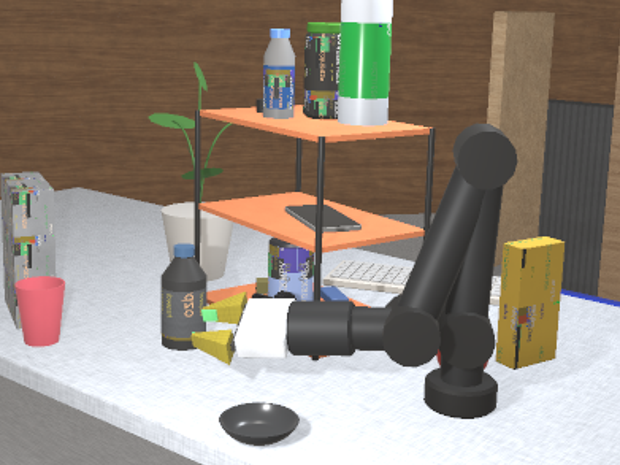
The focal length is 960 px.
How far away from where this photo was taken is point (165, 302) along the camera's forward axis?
53.99 inches

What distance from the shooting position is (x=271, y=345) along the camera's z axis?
1166 millimetres

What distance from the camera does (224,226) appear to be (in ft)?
5.542

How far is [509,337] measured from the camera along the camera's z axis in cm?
134.0

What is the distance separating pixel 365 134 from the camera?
132.9 centimetres

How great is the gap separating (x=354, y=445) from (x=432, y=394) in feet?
0.462

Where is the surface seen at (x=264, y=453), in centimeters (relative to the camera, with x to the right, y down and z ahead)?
(-5.1, 24.6, 108.1)

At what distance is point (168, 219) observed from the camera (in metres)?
1.681

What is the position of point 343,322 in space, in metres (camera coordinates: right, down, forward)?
(0.040, 0.109, 1.158)

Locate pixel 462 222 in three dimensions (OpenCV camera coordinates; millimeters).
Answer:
(180, -11, 1131)

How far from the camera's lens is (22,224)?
141.2 centimetres

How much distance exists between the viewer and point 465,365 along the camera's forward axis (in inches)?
46.07

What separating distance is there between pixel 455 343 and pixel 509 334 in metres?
0.203

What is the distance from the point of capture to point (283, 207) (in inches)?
61.76

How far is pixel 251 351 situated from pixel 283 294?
0.299 meters

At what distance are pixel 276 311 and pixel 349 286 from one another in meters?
0.495
